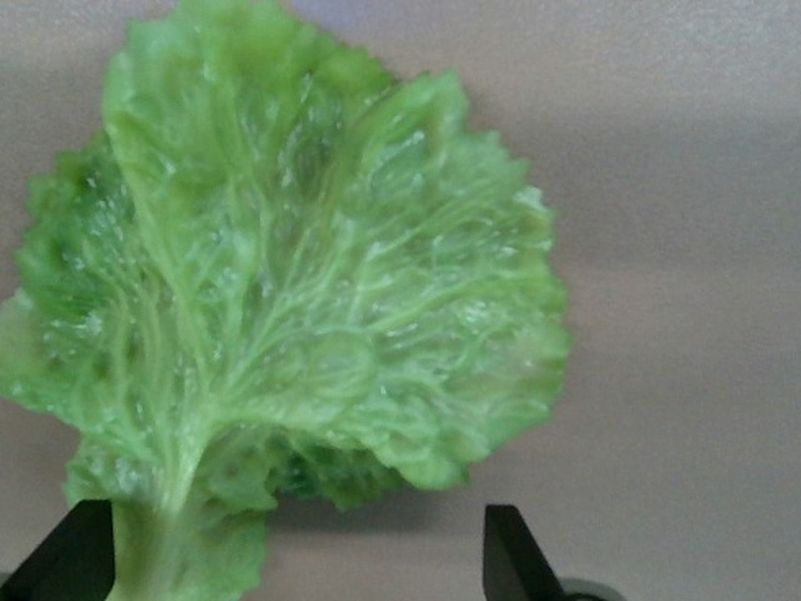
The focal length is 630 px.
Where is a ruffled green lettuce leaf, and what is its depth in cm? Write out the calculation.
Position in the image: (283, 327)
Opposite edges: (43, 413), (484, 132)
Size in pixels = √((484 - 43)² + (413 - 132)²) = 523 px
Physical size ≈ 10.9 cm
Depth = focal length · physical size / size in pixels = 630 · 10.9 / 523 = 13.1 cm
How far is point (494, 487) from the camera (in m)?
0.166
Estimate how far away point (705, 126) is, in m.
0.132
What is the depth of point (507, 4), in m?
0.124
